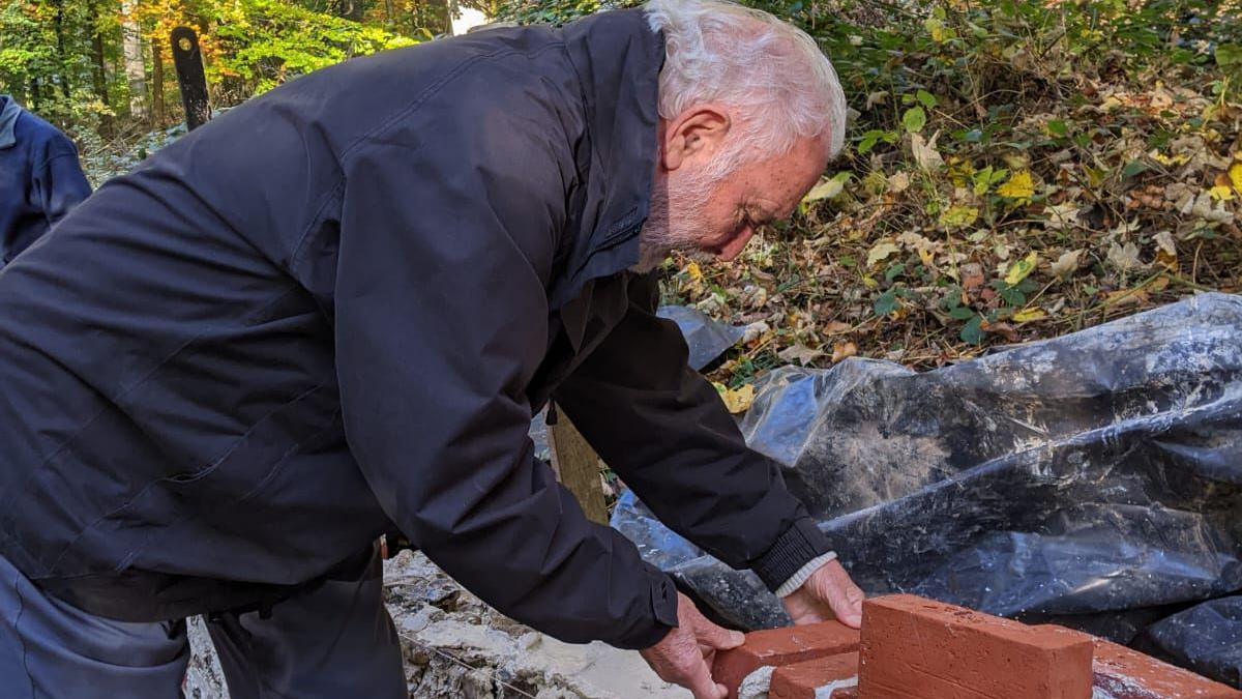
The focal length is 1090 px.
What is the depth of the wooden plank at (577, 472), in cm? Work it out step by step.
Endpoints: (553, 405), (606, 524)
Actual span: about 40.9 cm
Apparent span = sqrt((606 - 553)^2 + (524 - 405)^2) = 130 px
Distance = focal length * actual span / apparent span = 1090 * 40.9 / 130 = 342.9 cm
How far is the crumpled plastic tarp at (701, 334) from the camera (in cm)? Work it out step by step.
Endpoints: (660, 307), (707, 367)
Actual span: about 33.9 cm
Apparent span = sqrt((707 - 660)^2 + (367 - 307)^2) = 76 px
Distance = focal length * actual span / apparent span = 1090 * 33.9 / 76 = 486.2 cm
